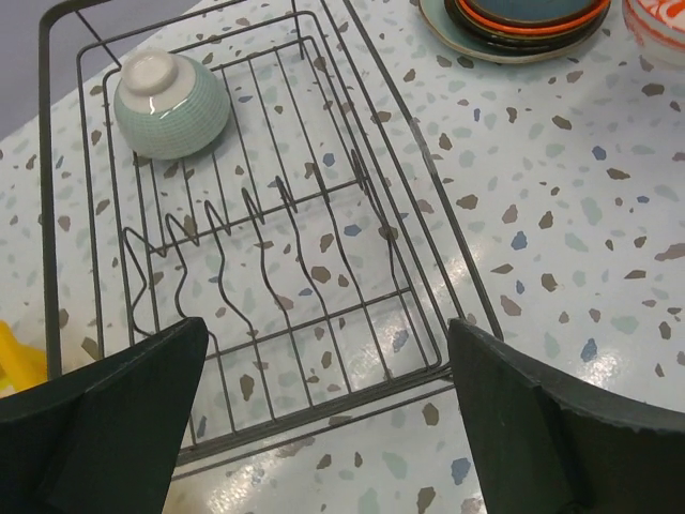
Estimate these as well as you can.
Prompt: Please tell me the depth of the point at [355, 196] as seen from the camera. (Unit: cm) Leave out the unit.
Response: 39.1

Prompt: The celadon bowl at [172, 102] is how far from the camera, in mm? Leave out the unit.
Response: 369

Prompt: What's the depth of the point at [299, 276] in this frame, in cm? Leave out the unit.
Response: 36.6

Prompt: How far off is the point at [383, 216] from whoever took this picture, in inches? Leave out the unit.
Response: 15.0

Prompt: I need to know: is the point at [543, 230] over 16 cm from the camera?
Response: yes

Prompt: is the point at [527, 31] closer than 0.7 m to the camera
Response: yes

